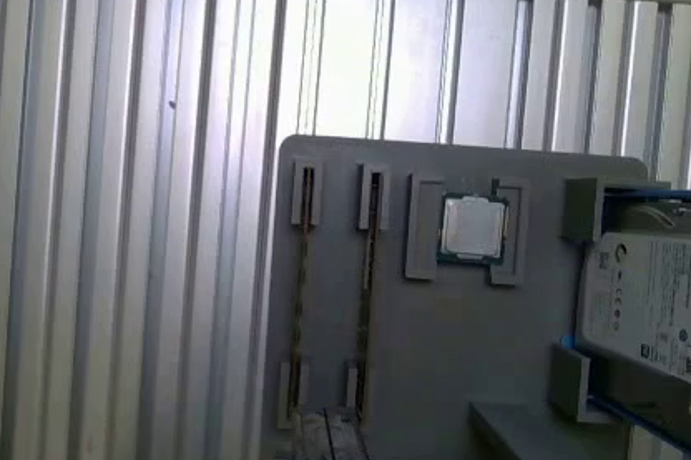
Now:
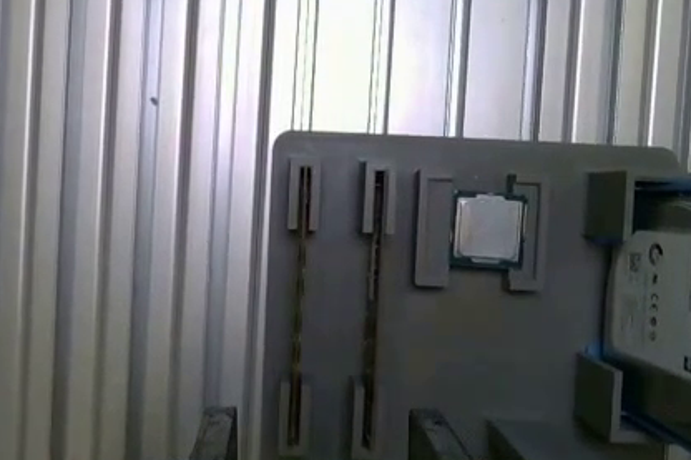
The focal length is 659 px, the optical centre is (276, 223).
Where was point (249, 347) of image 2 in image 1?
[254, 331]
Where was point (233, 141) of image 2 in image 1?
[243, 143]
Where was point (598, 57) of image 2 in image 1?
[577, 74]
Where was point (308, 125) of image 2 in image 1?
[311, 129]
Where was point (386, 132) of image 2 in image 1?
[382, 137]
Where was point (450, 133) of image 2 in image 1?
[442, 139]
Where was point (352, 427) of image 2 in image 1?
[346, 405]
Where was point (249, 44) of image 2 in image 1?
[260, 54]
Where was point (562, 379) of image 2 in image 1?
[537, 366]
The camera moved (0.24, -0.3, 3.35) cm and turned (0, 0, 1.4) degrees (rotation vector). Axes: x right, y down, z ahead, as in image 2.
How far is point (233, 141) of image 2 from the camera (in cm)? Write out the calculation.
In image 1: (243, 143)
Lens distortion: small
Without the rotation = (243, 143) rotated by (0, 0, -1.4) degrees = (241, 144)
Shift in x = 241 - 233 = 8 px, too small to triangulate
Depth by eye ≈ 33.9 cm
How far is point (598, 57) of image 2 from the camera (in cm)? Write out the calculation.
In image 1: (577, 74)
Lens distortion: small
Without the rotation = (577, 74) rotated by (0, 0, -1.4) degrees = (573, 67)
Shift in x = 573 - 598 = -25 px
Pixels from centre = 573 - 276 = 297 px
Depth = (focal length × move right - pixels from centre × move ahead) / shift = (659 × 0.24 - 297 × 3.35) / (-25) = (158.16 - 994.95) / (-25) = -836.79 / (-25) = 33.5 cm
